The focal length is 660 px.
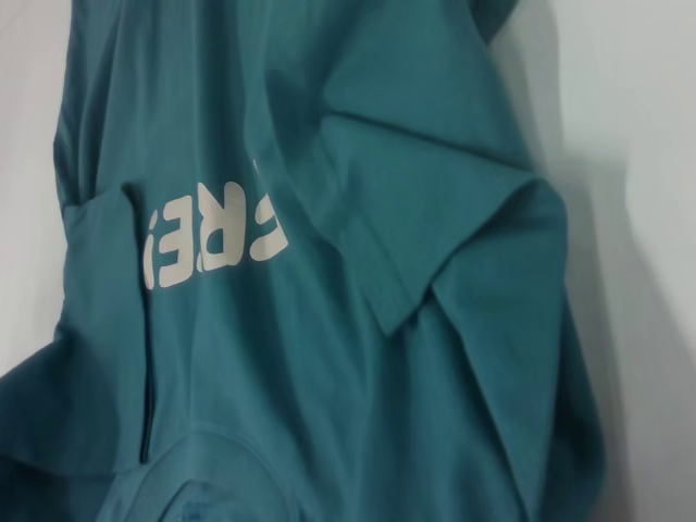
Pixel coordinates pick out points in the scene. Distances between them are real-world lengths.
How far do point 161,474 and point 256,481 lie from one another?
0.332 feet

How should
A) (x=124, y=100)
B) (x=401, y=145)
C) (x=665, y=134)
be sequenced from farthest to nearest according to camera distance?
(x=124, y=100) → (x=401, y=145) → (x=665, y=134)

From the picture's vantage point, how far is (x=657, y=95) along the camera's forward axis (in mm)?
197

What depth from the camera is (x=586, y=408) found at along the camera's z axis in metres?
0.200

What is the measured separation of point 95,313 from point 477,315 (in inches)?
13.36

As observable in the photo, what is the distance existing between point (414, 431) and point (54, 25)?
1.961 ft

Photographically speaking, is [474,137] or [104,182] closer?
[474,137]

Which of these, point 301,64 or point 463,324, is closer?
point 463,324

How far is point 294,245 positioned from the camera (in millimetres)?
286

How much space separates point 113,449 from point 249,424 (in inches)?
6.51

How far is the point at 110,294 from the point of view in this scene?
45.3 centimetres

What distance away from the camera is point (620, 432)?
19.8 cm

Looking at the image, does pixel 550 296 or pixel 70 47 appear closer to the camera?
pixel 550 296

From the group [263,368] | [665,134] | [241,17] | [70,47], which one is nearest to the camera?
[665,134]

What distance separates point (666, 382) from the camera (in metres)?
0.189

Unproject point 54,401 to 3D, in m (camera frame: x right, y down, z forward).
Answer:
(-0.218, 0.100, 0.485)

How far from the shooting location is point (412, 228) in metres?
0.233

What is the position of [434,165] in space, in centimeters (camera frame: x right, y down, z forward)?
(2.8, -3.4, 22.7)

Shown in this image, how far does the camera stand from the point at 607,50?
210 mm

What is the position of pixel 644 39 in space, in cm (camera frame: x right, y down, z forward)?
(8.8, -6.8, 20.1)

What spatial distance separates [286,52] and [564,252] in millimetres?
142

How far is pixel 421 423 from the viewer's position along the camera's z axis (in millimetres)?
233

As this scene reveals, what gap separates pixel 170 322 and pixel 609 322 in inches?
10.53
